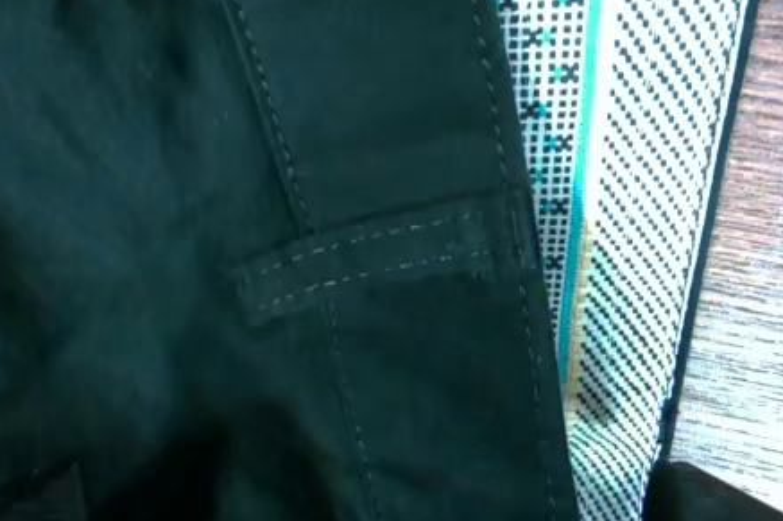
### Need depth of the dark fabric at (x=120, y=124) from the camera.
98 millimetres

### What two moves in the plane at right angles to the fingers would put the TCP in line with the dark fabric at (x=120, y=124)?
left by 44 millimetres, up by 53 millimetres

